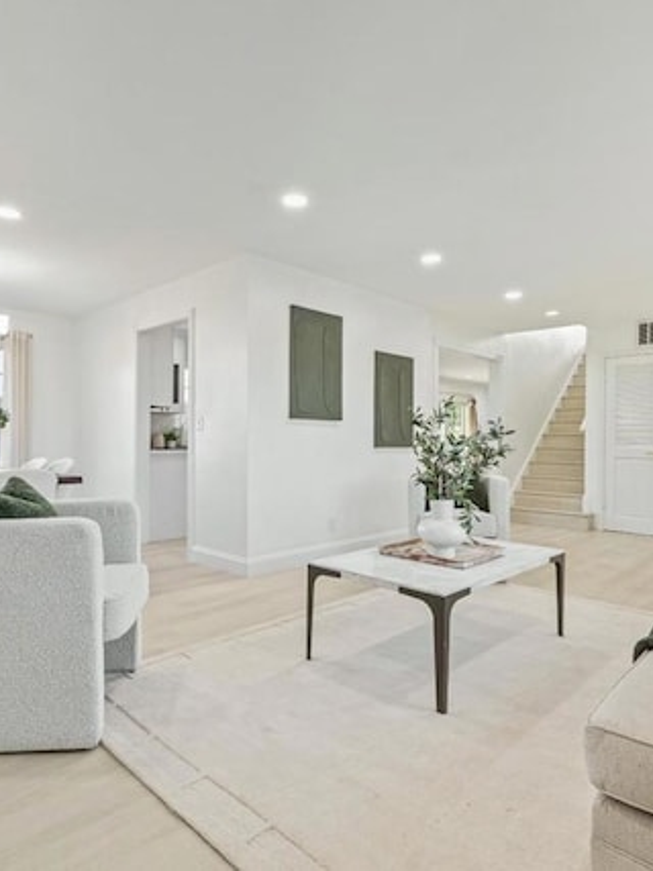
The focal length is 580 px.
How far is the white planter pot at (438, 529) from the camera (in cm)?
297.9
